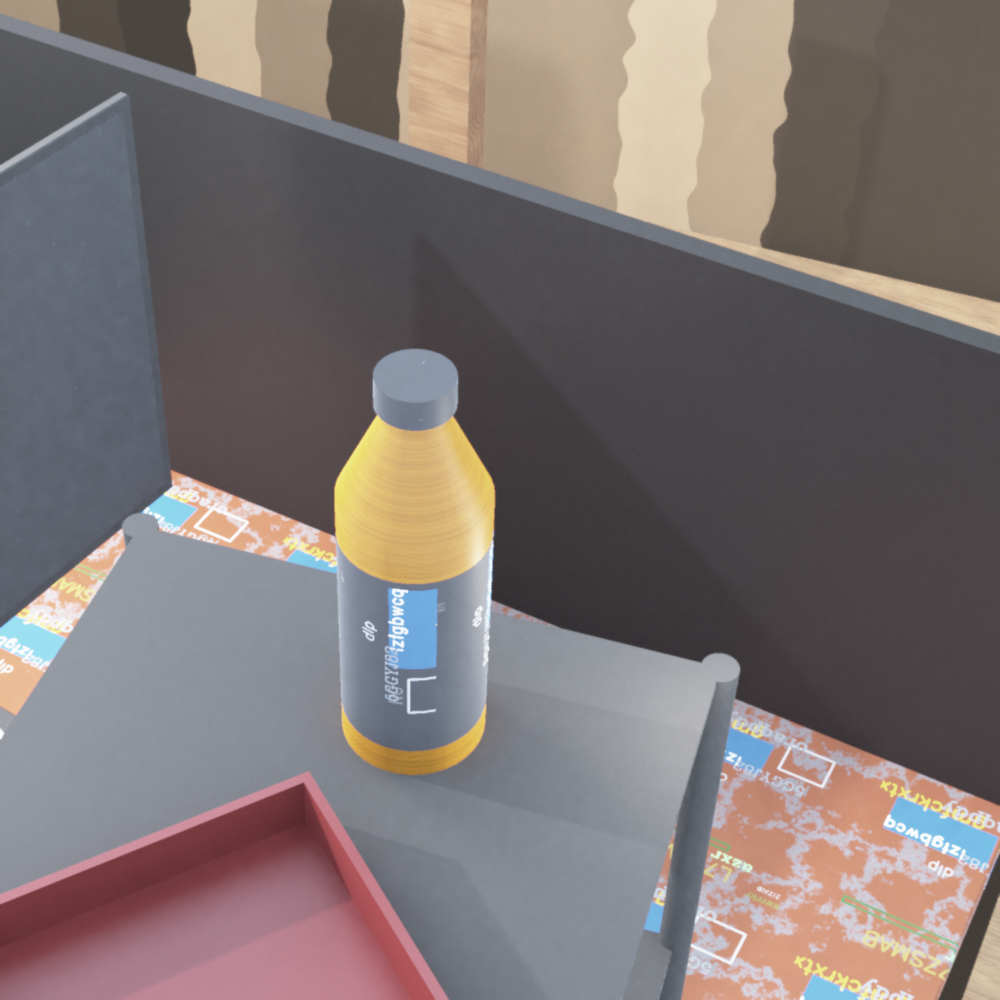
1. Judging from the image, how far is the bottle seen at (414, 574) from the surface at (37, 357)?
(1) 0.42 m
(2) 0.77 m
(2)
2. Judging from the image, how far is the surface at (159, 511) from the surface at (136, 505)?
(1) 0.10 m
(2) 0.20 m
(2)
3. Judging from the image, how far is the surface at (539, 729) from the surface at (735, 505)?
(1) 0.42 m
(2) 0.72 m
(2)
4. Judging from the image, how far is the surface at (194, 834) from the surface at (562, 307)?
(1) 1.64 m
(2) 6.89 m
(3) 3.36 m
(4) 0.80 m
(4)
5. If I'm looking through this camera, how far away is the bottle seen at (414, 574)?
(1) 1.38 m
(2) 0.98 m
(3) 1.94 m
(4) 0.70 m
(4)
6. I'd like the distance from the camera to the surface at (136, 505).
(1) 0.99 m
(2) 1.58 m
(2)
